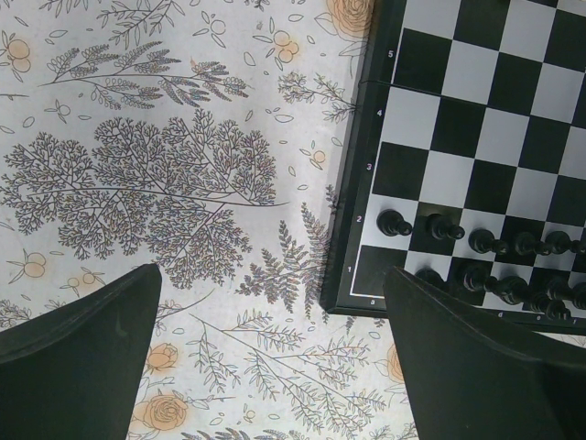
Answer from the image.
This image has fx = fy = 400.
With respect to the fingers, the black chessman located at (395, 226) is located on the right.
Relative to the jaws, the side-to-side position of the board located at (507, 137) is 145 mm to the right.
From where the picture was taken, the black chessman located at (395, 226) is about 236 mm away.
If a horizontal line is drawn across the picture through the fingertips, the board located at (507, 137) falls above it.
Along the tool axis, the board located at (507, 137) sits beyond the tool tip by 117 mm.
